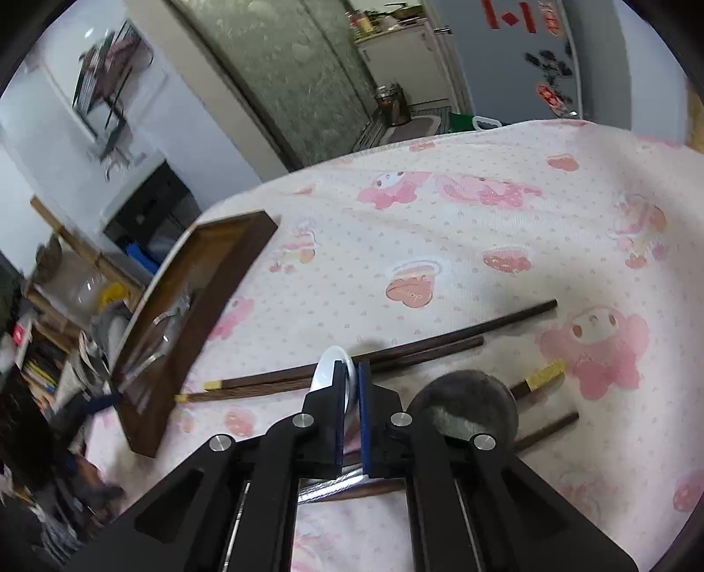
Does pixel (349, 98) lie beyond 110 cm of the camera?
Yes.
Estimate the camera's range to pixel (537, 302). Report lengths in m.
Roughly 0.120 m.
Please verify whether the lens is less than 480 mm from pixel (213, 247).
Yes.
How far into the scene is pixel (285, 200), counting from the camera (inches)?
Roughly 12.4 in.
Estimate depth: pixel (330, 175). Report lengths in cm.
Roughly 30.2 cm.
